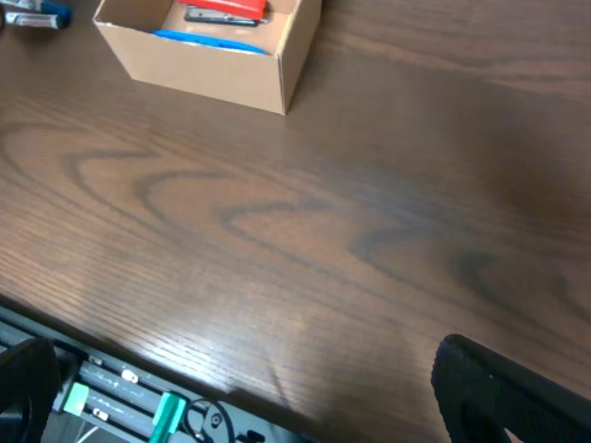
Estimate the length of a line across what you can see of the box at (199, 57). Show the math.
Physical size ≈ 19.7 cm
Edges: (118, 57), (304, 57)
Size in pixels = 304 - 118 = 186 px
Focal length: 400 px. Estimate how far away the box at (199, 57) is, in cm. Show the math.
Distance = focal length · physical size / size in pixels = 400 · 19.7 / 186 = 42.4 cm
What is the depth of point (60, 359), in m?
0.372
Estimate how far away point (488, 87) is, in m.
0.409
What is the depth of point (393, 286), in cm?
37.0
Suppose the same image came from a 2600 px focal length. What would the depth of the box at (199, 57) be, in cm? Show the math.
Distance = focal length · physical size / size in pixels = 2600 · 19.7 / 186 = 275.4 cm
